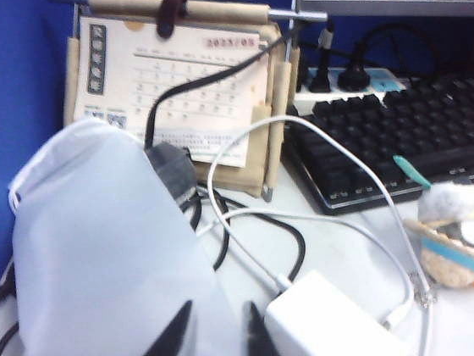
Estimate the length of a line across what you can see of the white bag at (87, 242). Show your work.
Physical span ≈ 10.7 cm
Edges: (14, 248), (193, 235)
Span in pixels = √((193 − 14)² + (248 − 235)²) = 179 px
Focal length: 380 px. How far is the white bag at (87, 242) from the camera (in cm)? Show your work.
Depth = focal length × physical span ÷ span in pixels = 380 × 10.7 ÷ 179 = 22.7 cm
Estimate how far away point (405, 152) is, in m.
0.348
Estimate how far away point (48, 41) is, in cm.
36.6
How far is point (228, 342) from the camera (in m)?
0.181
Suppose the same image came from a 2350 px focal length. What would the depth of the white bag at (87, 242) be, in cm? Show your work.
Depth = focal length × physical span ÷ span in pixels = 2350 × 10.7 ÷ 179 = 140.5 cm
